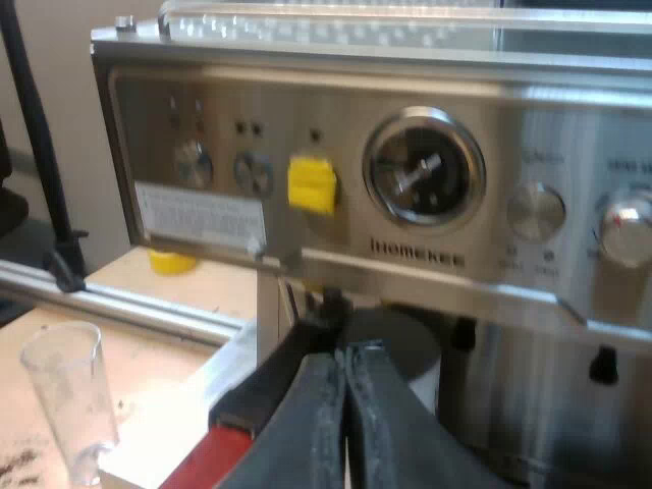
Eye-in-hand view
- In a smallest-to-largest lineup, would putting the yellow button at (311, 175) after the pressure gauge be a mistake?
= yes
- Which direction would be a mistaken instruction for sliding from the round silver knob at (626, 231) over to the yellow button at (311, 175) in this image, right or left?
= right
- If you stuck a marker halfway between the pressure gauge and the round silver knob, which side of the marker would the round silver knob be on, left or right?
= right
- Which way should I push the pressure gauge to get it closer to the yellow button at (311, 175): left or right, from the camera's view?
= left
